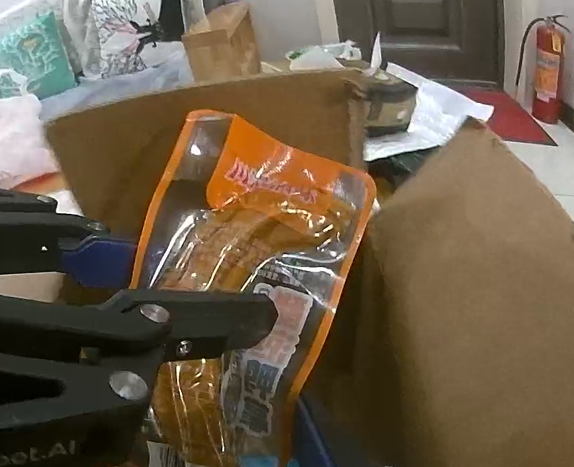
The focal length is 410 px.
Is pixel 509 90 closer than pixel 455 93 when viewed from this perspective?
No

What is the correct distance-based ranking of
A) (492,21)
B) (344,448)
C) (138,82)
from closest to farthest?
(344,448)
(138,82)
(492,21)

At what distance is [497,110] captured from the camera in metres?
1.73

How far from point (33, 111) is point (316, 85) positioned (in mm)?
586

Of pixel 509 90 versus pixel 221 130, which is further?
pixel 509 90

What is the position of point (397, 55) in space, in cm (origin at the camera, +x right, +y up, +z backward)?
(59.8, 90.0, -189.1)

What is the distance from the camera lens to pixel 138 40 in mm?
1379

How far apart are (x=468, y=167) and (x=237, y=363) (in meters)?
0.10

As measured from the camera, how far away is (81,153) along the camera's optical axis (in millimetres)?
146

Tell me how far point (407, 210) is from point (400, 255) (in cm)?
1.8

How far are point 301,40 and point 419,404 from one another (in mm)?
1781

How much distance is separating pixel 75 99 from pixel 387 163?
4.461 ft

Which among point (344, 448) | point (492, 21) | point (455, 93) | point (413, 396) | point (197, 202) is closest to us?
point (344, 448)

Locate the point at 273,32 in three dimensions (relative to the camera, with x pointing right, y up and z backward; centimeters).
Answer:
(-1.8, 87.0, -162.9)

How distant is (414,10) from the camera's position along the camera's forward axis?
5.703 feet

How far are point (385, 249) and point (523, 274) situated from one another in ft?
0.20

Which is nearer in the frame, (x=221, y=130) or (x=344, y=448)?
(x=344, y=448)

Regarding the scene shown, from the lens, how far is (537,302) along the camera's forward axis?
0.299ft

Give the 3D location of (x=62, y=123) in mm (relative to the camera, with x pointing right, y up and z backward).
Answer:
(-83, 45, -137)

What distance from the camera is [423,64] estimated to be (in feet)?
6.29

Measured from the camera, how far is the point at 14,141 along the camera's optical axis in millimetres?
498

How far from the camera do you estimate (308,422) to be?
9.6cm

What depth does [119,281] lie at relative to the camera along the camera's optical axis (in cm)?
12.5
